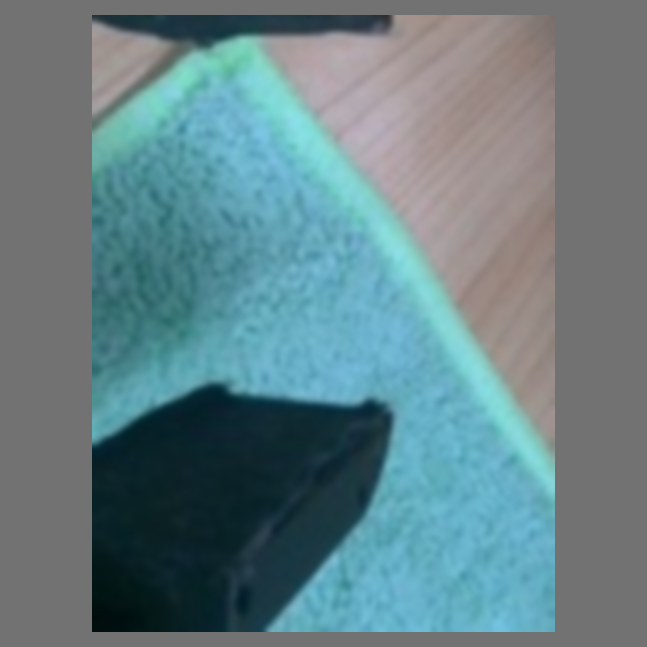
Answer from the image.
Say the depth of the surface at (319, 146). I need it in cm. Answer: 14.8 centimetres
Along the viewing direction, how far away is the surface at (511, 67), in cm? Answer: 17.3 centimetres
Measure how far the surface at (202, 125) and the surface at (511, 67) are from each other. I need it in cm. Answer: 7.0 centimetres
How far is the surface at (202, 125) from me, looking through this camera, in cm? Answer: 13.6 centimetres
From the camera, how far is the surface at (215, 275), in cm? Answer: 14.0 centimetres
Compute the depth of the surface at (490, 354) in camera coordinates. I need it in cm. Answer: 17.6 centimetres
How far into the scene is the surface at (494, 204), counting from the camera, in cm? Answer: 17.3 centimetres
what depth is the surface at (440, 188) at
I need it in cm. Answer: 16.5 centimetres
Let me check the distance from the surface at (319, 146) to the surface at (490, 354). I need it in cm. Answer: 5.5 centimetres
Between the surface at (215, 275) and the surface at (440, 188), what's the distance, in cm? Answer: 4.9 centimetres
